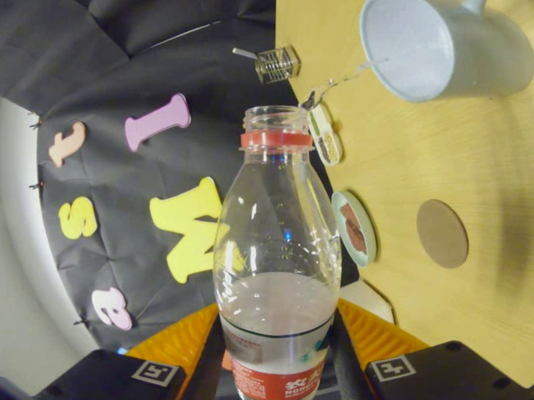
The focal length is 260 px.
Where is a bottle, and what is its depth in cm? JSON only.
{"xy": [278, 255], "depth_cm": 9.8}
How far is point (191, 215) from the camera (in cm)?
84.1
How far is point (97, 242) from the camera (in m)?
0.92
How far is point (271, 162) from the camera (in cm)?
10.3
